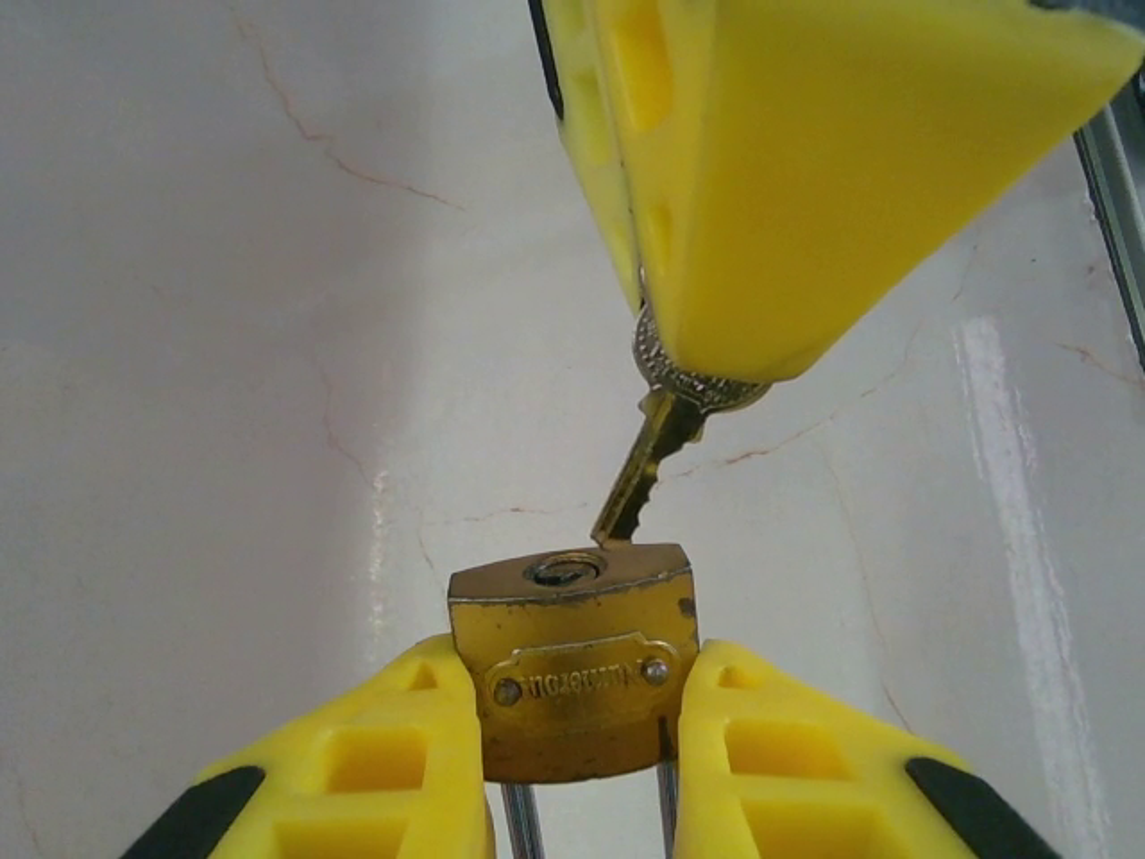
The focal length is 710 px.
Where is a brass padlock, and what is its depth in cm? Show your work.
Pixel: (578, 643)
Endpoints: (564, 552), (596, 776)
Span in the image = √((596 - 564)² + (776 - 552)²) = 226 px
Real span ≈ 2.7 cm
Depth = focal length · real span / span in the image = 710 · 2.7 / 226 = 8.5 cm
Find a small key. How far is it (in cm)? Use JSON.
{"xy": [677, 403], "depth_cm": 7.7}
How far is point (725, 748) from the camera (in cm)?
6.8
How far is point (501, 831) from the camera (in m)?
0.069
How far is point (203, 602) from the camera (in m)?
0.251
